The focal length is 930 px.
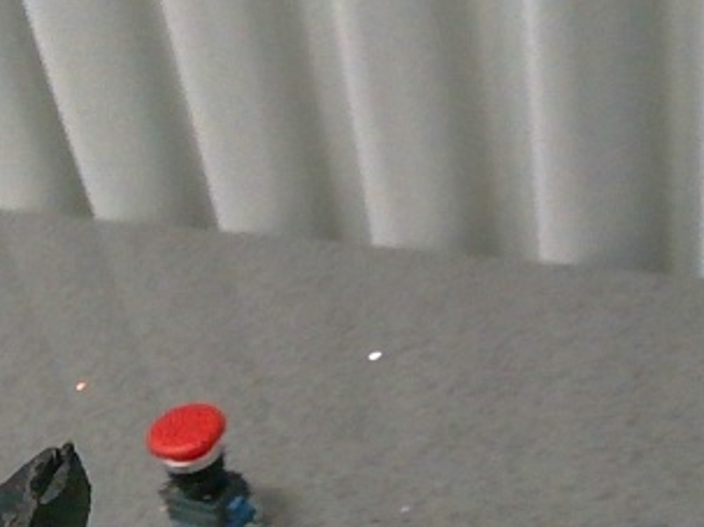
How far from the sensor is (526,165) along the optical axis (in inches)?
27.11

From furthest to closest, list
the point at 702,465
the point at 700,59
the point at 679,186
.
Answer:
the point at 679,186
the point at 700,59
the point at 702,465

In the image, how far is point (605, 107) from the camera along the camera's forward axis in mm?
631

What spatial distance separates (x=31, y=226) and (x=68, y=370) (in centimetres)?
28.7

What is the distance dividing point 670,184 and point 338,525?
35.7cm

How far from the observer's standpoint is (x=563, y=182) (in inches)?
25.86

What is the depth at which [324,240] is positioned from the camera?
811mm

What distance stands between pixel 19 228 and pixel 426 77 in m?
0.439

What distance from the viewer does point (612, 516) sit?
442 millimetres

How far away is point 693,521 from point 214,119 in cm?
48.8

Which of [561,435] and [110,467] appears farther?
[110,467]

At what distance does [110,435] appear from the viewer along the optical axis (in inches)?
22.49

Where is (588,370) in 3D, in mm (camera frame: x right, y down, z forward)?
(139, 63, 543)

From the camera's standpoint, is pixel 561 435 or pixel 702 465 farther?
pixel 561 435

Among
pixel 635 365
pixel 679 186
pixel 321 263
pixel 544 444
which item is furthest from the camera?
pixel 321 263

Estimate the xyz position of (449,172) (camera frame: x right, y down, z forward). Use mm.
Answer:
(76, -70, 718)

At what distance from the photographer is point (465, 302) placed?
0.628m

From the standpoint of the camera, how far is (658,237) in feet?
2.232

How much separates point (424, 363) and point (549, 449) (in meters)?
0.111

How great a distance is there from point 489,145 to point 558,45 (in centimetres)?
11.8

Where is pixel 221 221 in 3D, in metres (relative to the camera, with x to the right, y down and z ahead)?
(-0.114, -0.037, 0.810)

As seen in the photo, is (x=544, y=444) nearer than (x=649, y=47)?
Yes

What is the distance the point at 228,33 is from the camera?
716 mm
